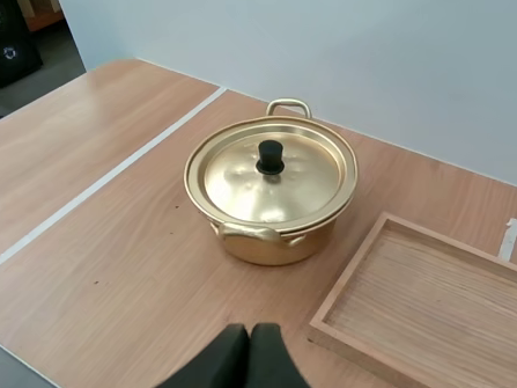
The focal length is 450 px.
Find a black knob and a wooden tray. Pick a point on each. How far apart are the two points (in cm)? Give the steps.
Black knob: pixel (270, 163), depth ≈ 42.7 cm
Wooden tray: pixel (450, 321), depth ≈ 40.4 cm
Difference in the image plane ≈ 21.9 cm
Depth difference = 42.7 - 40.4 = 2.3 cm
Distance = √(difference in the image plane² + depth difference²) = √(21.9² + 2.3²) = 22.0 cm
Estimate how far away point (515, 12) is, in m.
0.426
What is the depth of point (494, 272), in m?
0.439
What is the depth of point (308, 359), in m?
0.385
